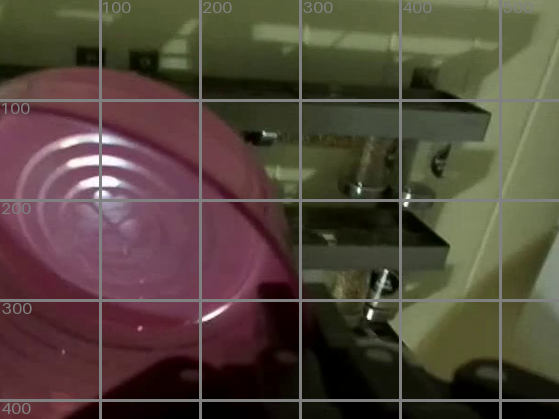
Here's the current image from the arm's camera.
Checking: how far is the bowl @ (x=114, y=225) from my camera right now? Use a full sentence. The camera is separated from the bowl @ (x=114, y=225) by 7.6in.
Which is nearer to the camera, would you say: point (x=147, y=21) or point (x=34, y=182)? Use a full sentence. In the comparison between point (x=147, y=21) and point (x=34, y=182), the closer to the camera is point (x=34, y=182).
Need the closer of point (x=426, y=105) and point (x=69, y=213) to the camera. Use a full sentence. When point (x=426, y=105) and point (x=69, y=213) are compared by distance to the camera, the closer is point (x=69, y=213).
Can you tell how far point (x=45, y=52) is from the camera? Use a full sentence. Along the camera's viewing axis, point (x=45, y=52) is 22.0in out.
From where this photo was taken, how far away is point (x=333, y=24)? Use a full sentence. Point (x=333, y=24) lies at roughly 24.9in from the camera.
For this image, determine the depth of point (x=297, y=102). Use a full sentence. The camera sees point (x=297, y=102) at a depth of 22.3in.
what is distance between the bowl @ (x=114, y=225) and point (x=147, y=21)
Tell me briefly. Straight-line distance, the bowl @ (x=114, y=225) to point (x=147, y=21): 16.6in.
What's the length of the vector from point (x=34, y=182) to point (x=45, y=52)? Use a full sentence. Point (x=45, y=52) lies at a distance from point (x=34, y=182) of about 16.4in.
